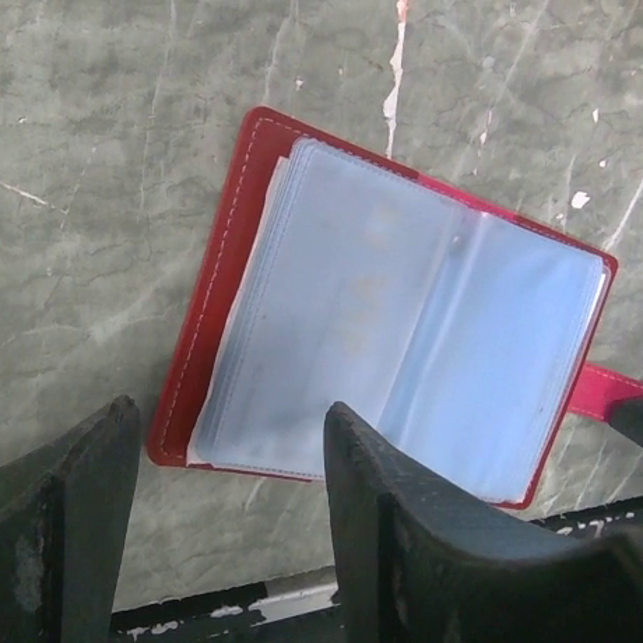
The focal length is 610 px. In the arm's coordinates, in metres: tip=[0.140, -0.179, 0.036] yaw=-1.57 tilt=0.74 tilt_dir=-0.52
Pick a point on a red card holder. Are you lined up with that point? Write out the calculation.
Red card holder: at (271, 132)
Spot straight below the gripper: (195, 377)
Offset right in the image ≈ 0.022 m
Offset up in the image ≈ 0.068 m
Image right, in the arm's axes = (cos(yaw), sin(yaw)) = (cos(-1.57), sin(-1.57)) = (0.001, -1.000)
Image up, in the arm's axes = (-sin(yaw), cos(yaw)) = (1.000, 0.001)
Move = offset right × image right + offset up × image up = 0.022 × (0.001, -1.000) + 0.068 × (1.000, 0.001) = (0.068, -0.022) m
Goal = tip + move = (0.140, -0.179) + (0.068, -0.022) = (0.208, -0.201) m
Length of the move = √(0.068² + (-0.022)²) = 0.071 m
Lined up (within 0.02 m)? 0.071 ≥ 0.02, so no
